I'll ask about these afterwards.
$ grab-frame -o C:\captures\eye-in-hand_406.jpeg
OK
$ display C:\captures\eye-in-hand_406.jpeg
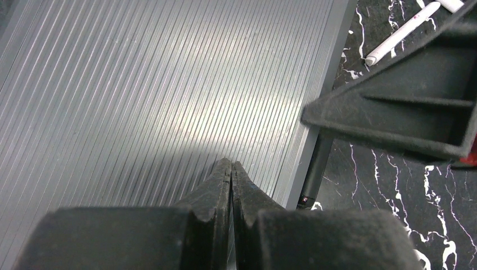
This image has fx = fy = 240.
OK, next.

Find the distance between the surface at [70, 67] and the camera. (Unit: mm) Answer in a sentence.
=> From where the picture was taken, the surface at [70, 67] is about 137 millimeters away.
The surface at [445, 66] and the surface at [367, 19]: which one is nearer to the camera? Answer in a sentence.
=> Comparing how far the surface at [445, 66] and the surface at [367, 19] are from the camera, the nearer is the surface at [445, 66].
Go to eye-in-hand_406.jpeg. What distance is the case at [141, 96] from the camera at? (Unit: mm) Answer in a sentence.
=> Seen from the camera, the case at [141, 96] lies at a depth of 144 millimeters.
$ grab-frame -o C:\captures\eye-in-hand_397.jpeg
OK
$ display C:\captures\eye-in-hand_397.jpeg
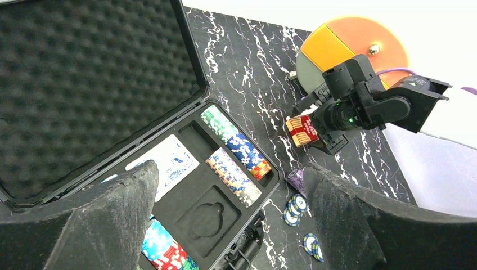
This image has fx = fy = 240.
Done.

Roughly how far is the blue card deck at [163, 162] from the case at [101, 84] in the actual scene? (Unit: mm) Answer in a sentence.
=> Taking depth into account, the blue card deck at [163, 162] and the case at [101, 84] are 141 millimeters apart.
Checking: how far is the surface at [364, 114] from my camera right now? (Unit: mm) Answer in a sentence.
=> The surface at [364, 114] lies at roughly 393 millimeters from the camera.
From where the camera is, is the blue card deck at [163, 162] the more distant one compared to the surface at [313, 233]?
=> No.
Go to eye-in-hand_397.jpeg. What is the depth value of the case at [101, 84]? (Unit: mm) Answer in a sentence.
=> The photo places the case at [101, 84] at a depth of 339 millimeters.
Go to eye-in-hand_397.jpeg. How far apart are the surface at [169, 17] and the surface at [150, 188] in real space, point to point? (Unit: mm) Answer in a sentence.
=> The distance separating the surface at [169, 17] and the surface at [150, 188] is roughly 352 millimeters.
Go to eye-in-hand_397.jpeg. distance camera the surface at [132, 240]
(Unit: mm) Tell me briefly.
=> The scene depth at the surface at [132, 240] is 111 millimeters.
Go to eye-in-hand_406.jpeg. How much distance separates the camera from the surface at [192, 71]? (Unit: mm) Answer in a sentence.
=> The surface at [192, 71] appears at a camera distance of 149 millimeters.
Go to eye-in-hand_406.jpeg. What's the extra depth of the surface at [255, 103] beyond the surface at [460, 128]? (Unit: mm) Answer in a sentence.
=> The camera's distance to the surface at [255, 103] is greater than its distance to the surface at [460, 128] by 44 millimeters.
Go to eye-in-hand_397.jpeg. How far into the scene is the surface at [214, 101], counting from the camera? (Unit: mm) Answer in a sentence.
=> From the lens, the surface at [214, 101] is about 463 millimeters away.
